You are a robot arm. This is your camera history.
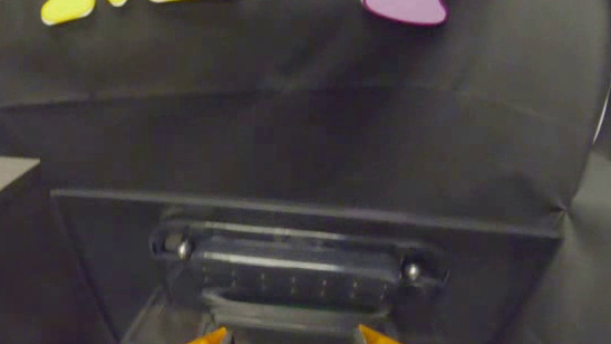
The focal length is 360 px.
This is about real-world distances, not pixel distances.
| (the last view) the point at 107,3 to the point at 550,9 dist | 27.9 inches |
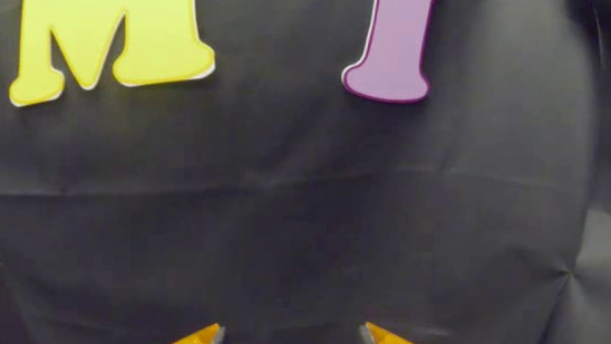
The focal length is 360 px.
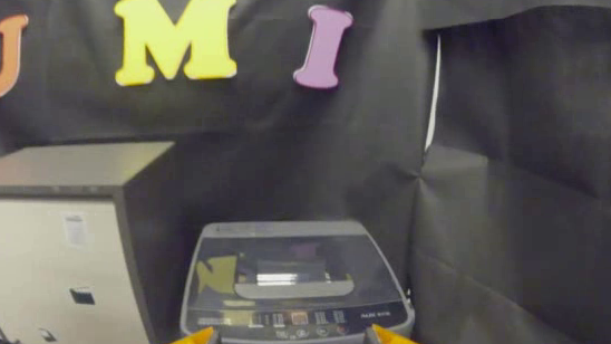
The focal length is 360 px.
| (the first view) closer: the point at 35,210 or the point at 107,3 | the point at 35,210 |
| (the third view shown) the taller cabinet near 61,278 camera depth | 18.6 inches |
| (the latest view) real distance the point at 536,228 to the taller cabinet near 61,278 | 39.2 inches |
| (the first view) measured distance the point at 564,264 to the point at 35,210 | 29.5 inches |
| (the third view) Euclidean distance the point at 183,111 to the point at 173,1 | 15.5 inches |
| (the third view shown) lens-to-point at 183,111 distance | 40.3 inches |
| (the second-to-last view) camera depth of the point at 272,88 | 20.3 inches |
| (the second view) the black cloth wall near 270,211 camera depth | 22.5 inches |
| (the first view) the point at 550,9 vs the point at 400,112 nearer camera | the point at 550,9 |
